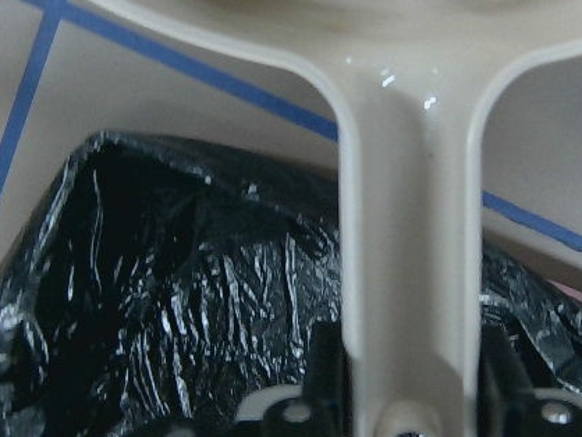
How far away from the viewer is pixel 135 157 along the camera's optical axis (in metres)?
0.326

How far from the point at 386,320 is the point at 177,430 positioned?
5.6 cm

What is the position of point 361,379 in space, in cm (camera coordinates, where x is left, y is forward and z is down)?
(-1.5, 14.1, 3.5)

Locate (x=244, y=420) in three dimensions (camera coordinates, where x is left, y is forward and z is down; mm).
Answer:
(8, 109, 34)

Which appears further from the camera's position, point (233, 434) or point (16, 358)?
point (16, 358)

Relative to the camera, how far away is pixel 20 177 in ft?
1.296

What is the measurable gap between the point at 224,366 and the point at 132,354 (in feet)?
0.161

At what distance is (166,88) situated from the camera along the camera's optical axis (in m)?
0.375

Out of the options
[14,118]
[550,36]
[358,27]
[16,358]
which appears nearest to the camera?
[550,36]

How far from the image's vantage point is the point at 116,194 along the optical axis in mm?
330

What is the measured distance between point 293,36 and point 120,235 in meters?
0.215

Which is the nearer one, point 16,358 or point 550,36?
point 550,36

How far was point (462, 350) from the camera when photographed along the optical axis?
136 millimetres

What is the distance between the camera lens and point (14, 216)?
15.64 inches

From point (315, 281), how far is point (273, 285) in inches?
0.87

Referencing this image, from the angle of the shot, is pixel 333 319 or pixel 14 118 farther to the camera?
pixel 14 118

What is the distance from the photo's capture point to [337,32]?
0.497 ft

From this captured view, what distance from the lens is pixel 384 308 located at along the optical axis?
0.143m

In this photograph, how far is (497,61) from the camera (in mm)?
132

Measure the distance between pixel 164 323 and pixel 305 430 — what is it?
0.258m

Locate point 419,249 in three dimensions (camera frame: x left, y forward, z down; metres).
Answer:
(-0.028, 0.139, 0.007)

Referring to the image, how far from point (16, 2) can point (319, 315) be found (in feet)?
0.818

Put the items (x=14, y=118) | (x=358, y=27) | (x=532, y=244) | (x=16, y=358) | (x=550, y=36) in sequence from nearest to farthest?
1. (x=550, y=36)
2. (x=358, y=27)
3. (x=16, y=358)
4. (x=532, y=244)
5. (x=14, y=118)
